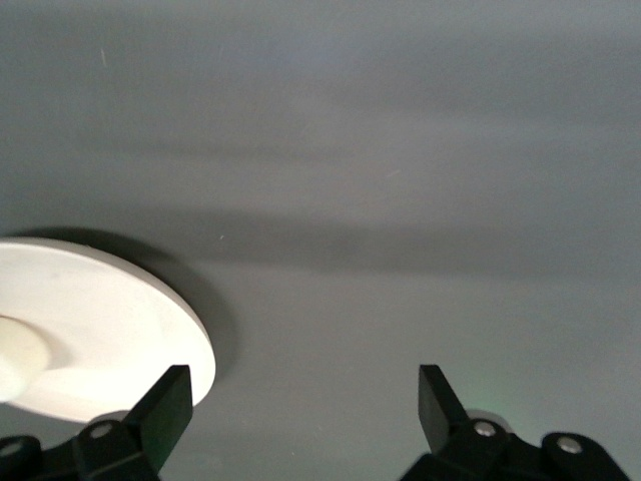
Give the 3D distance separating pixel (227, 208) and the plate at pixel (109, 321). Tell me briefly.

roughly 5.4 inches

Which is nearer in depth, the bun at pixel (18, 363) or pixel (111, 62)? Tell me briefly.

Pixel (111, 62) sits closer.

Judging from the image, how far is pixel (152, 194) from the bun at pixel (18, 363)? Tell me briefly.

About 7.8 inches.

Check: the plate at pixel (109, 321) nearer than 20 inches to camera?

Yes

From pixel (498, 183), how far is pixel (77, 46)? Tell me briefly.

They're about 8.9 inches apart.

Range to pixel (152, 194)? Tell me briefly.

It's 8.9 inches away.

Pixel (252, 145) or pixel (600, 237), which one's closer? Tell me briefly.

Pixel (252, 145) sits closer.

